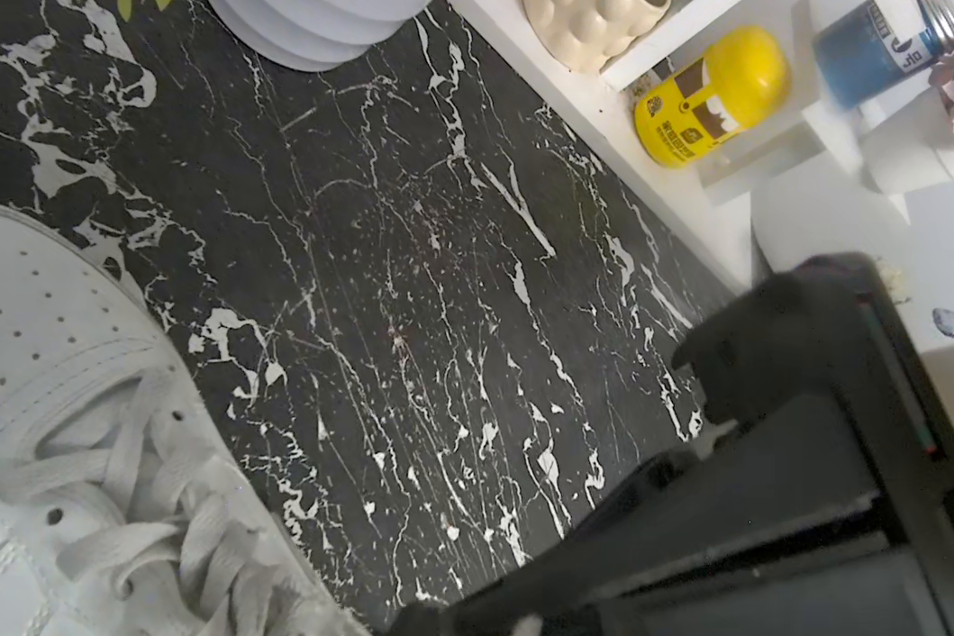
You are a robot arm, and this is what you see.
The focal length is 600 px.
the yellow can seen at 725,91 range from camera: 48.5 cm
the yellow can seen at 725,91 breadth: 6.6 cm
